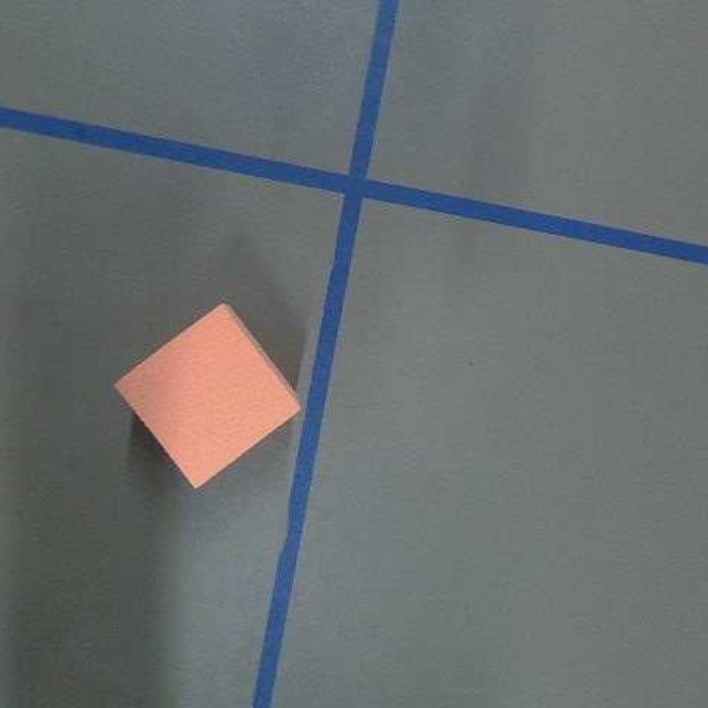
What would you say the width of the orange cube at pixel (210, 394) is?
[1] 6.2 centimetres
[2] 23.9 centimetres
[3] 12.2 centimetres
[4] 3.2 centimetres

1

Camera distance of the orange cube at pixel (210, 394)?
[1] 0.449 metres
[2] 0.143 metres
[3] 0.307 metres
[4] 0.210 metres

3

